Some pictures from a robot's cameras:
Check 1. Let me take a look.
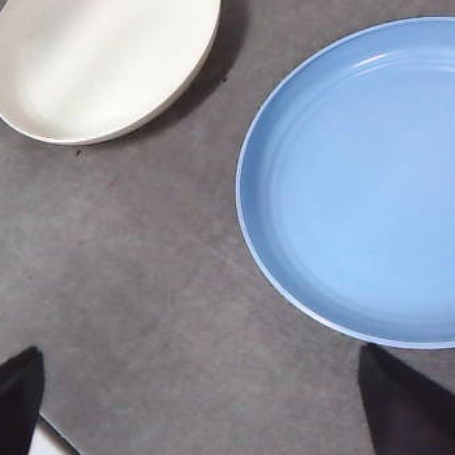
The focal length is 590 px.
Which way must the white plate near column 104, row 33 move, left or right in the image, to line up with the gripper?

right

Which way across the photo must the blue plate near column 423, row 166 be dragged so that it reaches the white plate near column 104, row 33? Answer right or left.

left

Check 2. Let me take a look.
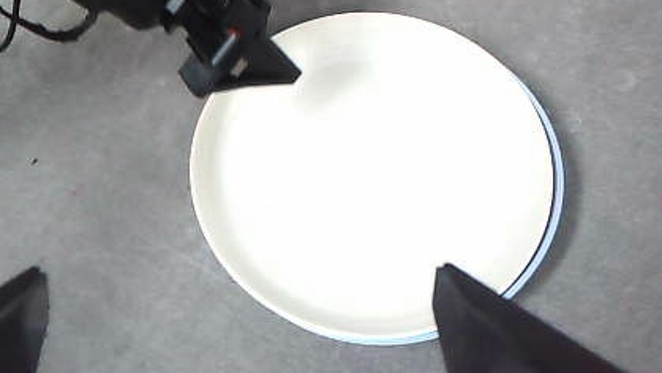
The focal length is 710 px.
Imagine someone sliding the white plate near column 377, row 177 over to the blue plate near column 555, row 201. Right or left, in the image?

right

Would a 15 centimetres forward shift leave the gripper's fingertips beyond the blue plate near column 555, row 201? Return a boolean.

false

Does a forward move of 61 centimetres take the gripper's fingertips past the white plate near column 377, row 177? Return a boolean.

true

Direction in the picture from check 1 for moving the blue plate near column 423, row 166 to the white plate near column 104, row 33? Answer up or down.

up

